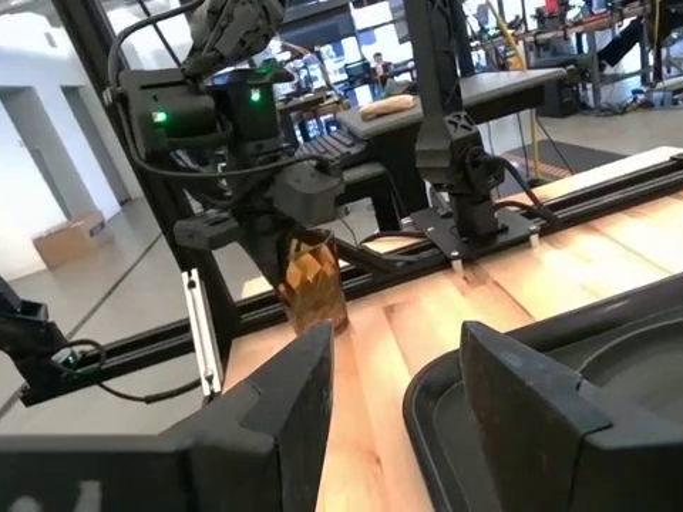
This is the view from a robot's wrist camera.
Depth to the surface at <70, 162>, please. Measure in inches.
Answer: 215.0 in
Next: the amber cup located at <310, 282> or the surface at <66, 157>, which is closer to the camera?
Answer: the amber cup located at <310, 282>
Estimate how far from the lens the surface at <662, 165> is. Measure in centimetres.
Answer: 65.1 cm
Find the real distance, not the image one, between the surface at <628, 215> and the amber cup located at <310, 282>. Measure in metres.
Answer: 0.426 m
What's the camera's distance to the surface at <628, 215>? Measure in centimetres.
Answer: 58.8 cm
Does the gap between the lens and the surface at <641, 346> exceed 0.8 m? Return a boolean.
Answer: false
